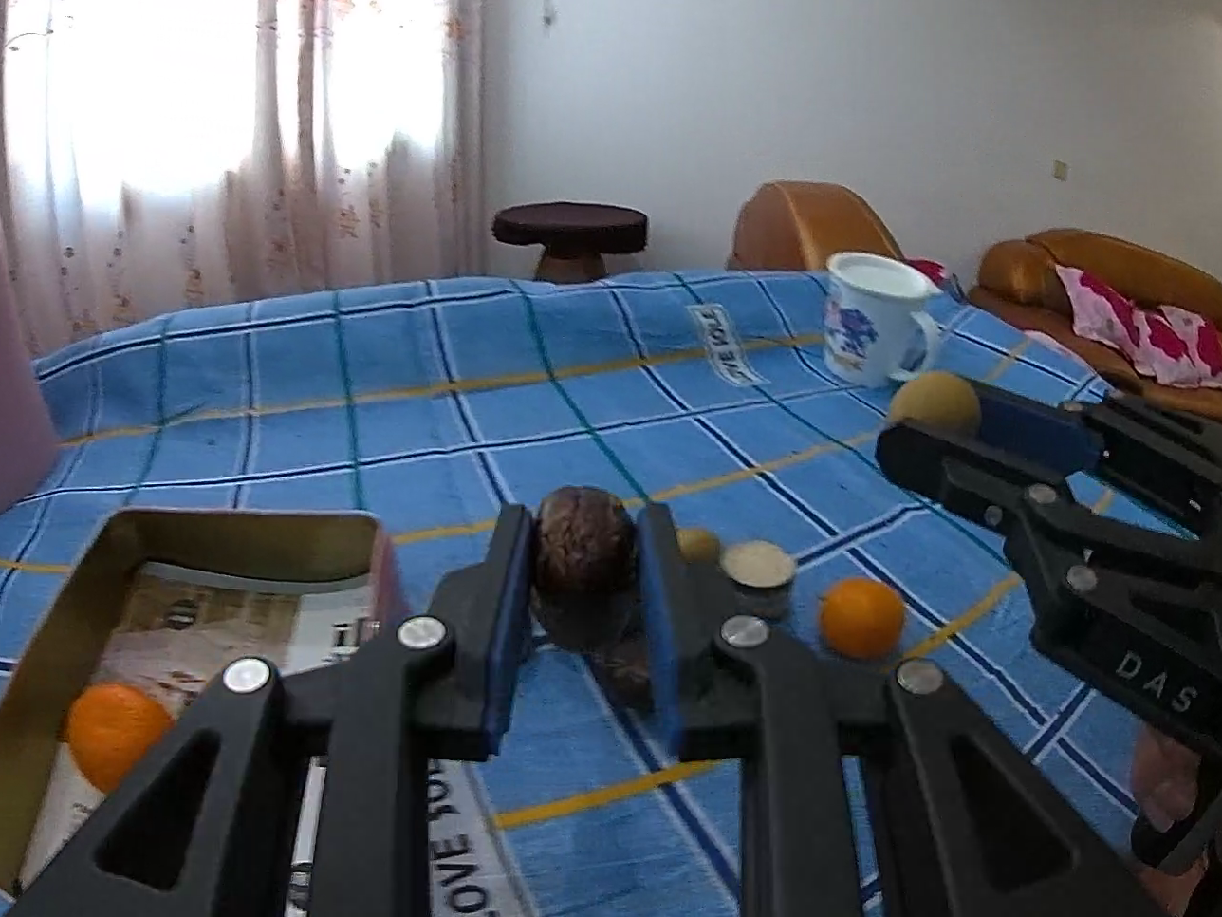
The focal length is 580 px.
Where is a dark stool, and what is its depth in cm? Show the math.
Location: (570, 231)
Endpoints: (503, 243), (647, 243)
Size in the image = 647 - 503 = 144 px
Real size ≈ 54.2 cm
Distance = focal length · real size / size in the image = 580 · 54.2 / 144 = 218.3 cm
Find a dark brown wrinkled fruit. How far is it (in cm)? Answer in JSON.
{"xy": [584, 568], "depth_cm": 10.8}
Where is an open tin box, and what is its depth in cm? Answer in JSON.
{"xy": [222, 520], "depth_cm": 21.9}
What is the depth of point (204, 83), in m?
0.959
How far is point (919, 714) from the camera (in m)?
0.056
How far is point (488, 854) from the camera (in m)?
0.137
